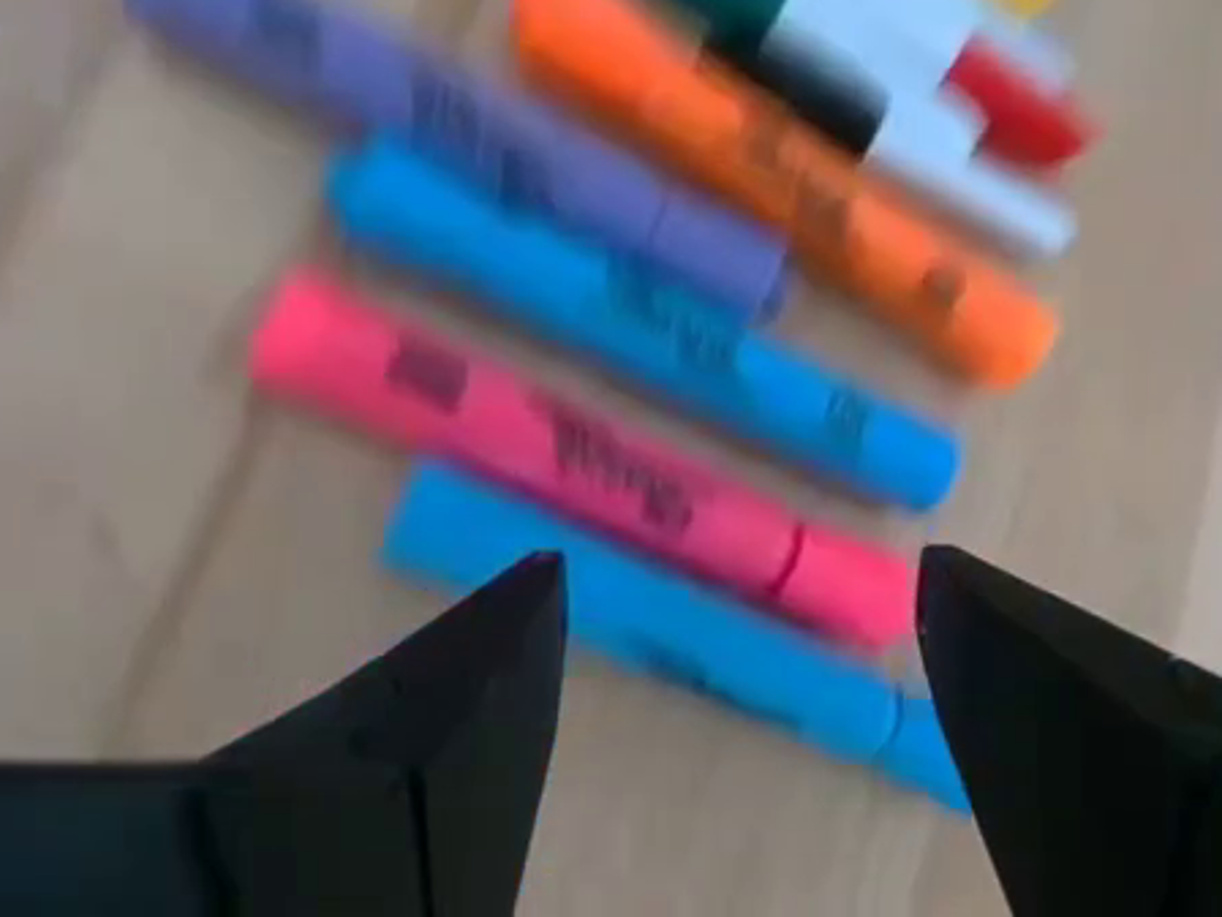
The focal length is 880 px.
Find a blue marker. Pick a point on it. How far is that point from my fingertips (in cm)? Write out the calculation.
Where the fingertips would meet: pixel (734, 582), depth ≈ 10.9 cm
Blue marker: pixel (646, 621), depth ≈ 14.2 cm
Ahead = object depth - fingertip depth = 14.2 - 10.9 = 3.3 cm
Right of the fingertips ≈ -1.1 cm
Down from the fingertips ≈ 1.2 cm
Total distance = √(ahead² + right² + down²) = √(3.3² + (-1.1)² + 1.2²) = 3.7 cm
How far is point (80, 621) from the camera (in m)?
0.128
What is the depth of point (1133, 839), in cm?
6.5
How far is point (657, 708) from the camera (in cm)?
15.2
